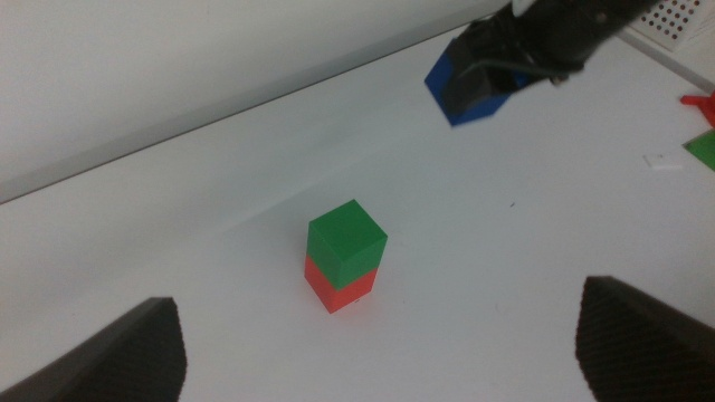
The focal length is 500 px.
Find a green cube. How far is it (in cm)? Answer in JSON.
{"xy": [346, 236], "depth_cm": 42.8}
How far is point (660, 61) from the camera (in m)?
0.860
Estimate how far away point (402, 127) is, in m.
0.661
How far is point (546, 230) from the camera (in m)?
0.579
